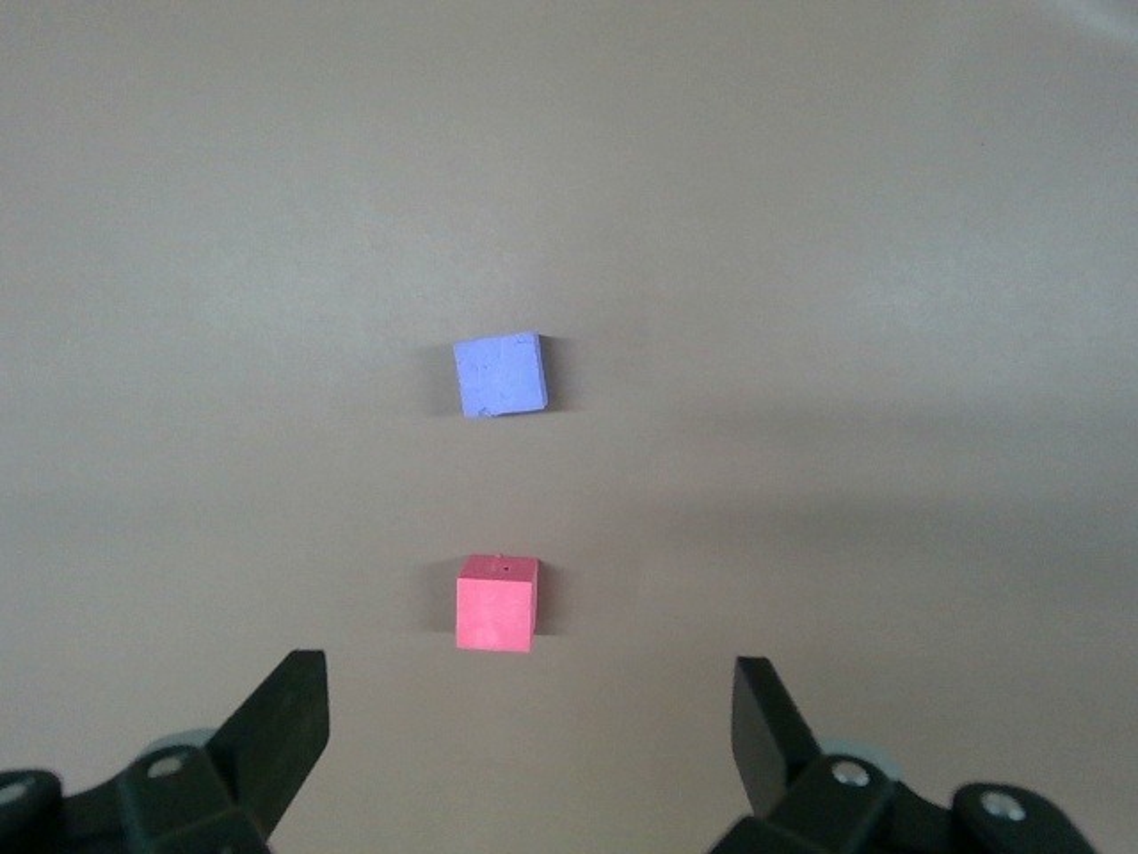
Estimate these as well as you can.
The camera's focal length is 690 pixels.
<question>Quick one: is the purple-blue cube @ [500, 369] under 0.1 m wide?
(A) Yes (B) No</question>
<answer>A</answer>
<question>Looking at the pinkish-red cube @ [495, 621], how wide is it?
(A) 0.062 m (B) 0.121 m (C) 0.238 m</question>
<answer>A</answer>
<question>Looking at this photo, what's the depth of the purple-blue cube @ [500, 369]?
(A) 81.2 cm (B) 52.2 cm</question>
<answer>B</answer>
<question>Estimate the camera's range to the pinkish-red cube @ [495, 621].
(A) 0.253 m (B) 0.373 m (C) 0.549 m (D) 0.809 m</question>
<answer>C</answer>
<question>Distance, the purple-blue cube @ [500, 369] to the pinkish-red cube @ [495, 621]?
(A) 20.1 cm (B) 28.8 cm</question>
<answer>A</answer>
